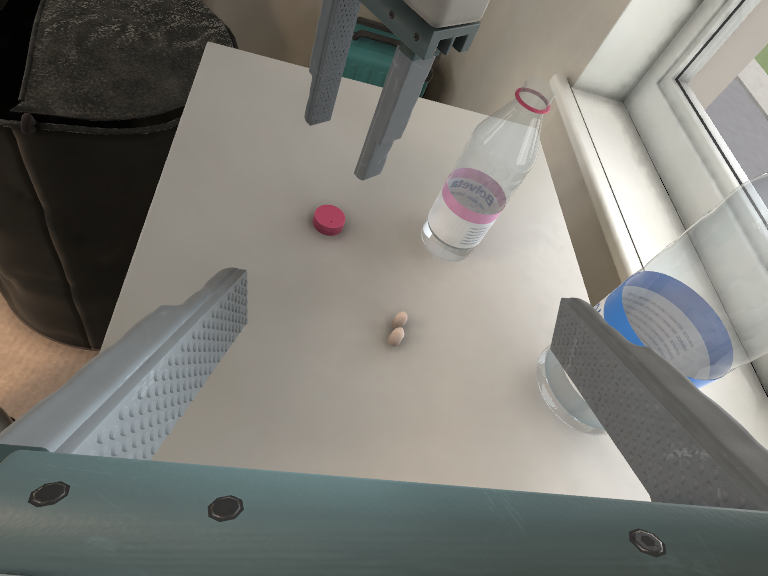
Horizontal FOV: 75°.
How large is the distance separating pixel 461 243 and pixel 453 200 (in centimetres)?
5.2

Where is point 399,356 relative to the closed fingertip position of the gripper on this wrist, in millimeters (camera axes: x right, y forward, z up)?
(7, 254, -55)

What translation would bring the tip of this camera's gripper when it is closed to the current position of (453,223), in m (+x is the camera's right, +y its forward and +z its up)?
(0.063, 0.293, 0.074)

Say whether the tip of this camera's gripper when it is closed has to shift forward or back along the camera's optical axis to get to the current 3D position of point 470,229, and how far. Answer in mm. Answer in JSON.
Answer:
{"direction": "forward", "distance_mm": 293}

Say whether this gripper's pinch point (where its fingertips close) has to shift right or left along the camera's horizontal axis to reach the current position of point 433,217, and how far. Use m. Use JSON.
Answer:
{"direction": "right", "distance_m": 0.045}

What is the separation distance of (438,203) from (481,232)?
0.05 metres

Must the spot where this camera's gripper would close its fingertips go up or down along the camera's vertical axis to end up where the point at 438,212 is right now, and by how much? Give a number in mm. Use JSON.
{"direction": "up", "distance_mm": 87}

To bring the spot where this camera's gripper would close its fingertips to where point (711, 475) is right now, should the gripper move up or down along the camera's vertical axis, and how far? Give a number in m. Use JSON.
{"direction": "down", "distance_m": 0.031}

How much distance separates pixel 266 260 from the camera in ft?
1.57

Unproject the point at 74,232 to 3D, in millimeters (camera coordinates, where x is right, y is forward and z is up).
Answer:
(-588, 944, 106)

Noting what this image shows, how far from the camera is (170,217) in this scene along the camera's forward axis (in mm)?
473

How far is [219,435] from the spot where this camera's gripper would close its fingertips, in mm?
237

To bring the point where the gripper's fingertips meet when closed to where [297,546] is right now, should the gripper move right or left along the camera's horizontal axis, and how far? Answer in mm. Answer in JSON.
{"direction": "left", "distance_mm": 19}

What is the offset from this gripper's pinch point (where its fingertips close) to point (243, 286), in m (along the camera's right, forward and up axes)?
(-0.064, -0.009, 0.010)

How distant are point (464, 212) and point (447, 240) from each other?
4.3cm

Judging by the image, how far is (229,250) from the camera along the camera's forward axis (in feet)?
1.55

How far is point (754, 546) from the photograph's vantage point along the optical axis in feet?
0.23

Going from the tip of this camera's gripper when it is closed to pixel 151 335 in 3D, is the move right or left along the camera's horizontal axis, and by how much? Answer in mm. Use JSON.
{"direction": "left", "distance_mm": 72}

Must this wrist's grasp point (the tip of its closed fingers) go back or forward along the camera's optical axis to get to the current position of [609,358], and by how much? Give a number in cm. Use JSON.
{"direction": "back", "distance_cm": 4.9}

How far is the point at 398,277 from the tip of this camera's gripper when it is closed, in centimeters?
30.8
